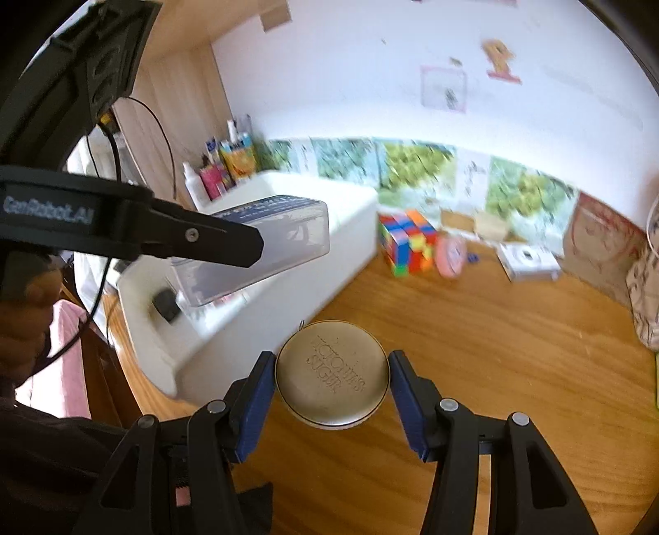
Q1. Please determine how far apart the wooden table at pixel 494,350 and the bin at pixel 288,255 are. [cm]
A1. They're about 22.4 cm apart.

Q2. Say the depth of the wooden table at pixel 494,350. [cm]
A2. The camera is 22.0 cm from the wooden table at pixel 494,350.

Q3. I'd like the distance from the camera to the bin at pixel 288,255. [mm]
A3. Close to 129 mm.

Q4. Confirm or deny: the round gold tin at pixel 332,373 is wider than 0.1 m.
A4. nope

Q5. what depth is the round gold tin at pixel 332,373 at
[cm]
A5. Its depth is about 10.8 cm.

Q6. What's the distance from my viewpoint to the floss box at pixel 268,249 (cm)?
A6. Close to 12.1 cm.

